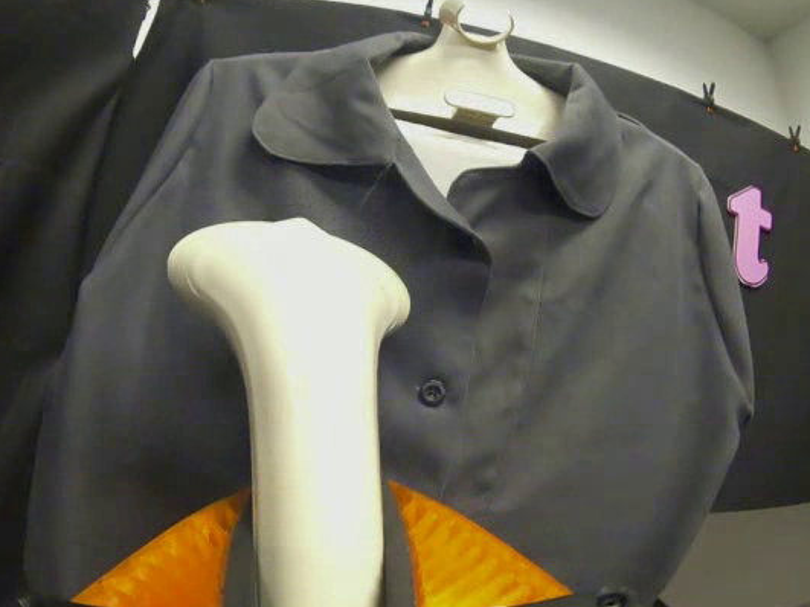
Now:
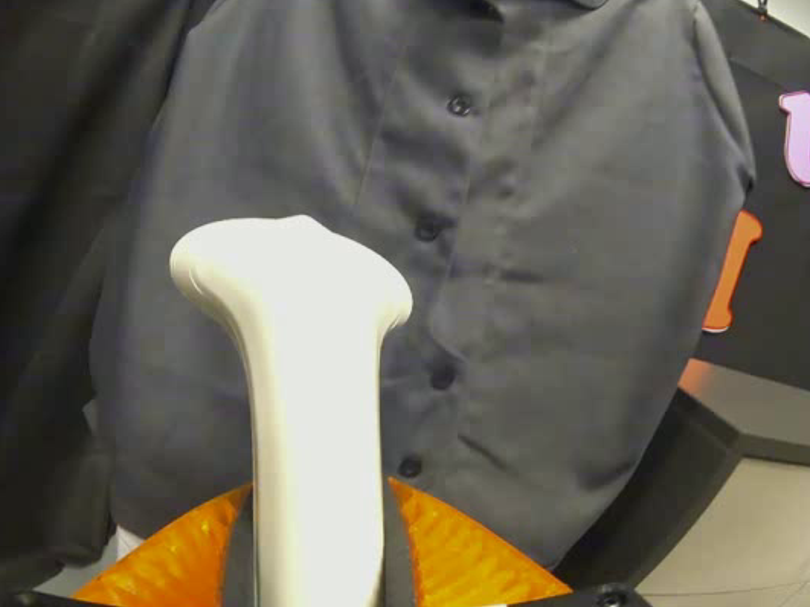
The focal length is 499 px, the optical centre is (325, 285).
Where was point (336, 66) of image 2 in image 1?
hidden
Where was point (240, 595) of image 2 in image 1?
on the gripper
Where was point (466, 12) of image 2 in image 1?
[443, 249]
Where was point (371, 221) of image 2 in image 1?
hidden
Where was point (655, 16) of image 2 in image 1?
[659, 210]
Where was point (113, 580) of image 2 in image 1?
on the gripper
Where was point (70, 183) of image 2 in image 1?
out of view
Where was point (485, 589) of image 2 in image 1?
on the gripper
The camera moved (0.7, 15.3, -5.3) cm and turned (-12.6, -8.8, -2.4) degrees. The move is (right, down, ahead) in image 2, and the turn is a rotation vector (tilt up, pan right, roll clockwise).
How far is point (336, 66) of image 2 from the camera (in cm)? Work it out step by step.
In image 1: hidden, so can't triangulate
Depth by eye ≈ 33.3 cm
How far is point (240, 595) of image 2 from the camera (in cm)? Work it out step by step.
In image 1: it moves with the camera, so can't triangulate
Depth by eye ≈ 8.0 cm
